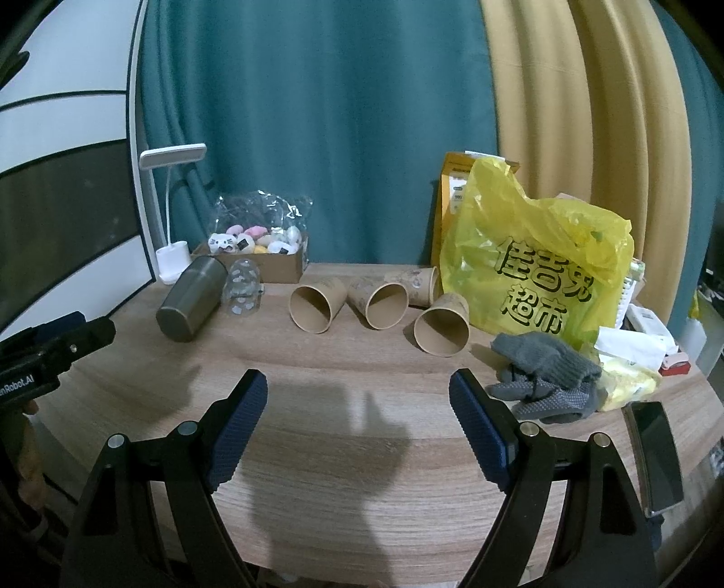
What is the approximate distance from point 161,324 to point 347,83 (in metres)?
0.56

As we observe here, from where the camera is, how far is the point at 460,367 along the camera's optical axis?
1.075ft

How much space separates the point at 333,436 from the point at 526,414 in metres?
0.20

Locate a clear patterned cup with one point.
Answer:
(244,287)

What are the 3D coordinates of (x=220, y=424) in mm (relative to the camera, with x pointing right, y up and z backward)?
(-43, -40, -72)

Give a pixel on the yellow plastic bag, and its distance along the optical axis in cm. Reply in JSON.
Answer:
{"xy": [534, 267], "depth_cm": 34.8}

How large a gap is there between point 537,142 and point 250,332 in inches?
26.41

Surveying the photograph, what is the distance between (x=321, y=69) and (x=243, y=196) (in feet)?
1.07

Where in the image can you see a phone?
(656, 457)

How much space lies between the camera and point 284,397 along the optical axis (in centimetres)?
29.5

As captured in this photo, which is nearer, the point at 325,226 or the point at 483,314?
the point at 483,314

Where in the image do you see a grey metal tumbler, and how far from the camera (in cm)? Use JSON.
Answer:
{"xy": [192, 298], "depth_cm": 37.3}

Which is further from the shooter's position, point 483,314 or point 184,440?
point 483,314

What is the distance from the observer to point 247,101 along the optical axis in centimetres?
45.2

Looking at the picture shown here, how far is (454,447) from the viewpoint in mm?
228

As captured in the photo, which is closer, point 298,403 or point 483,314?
point 298,403

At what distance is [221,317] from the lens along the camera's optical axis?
1.437 ft

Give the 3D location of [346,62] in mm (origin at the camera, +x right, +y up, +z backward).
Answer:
(-23, 478, -416)

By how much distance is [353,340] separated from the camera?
0.39 m

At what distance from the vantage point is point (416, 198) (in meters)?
0.53

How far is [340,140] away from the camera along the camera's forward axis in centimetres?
51.6
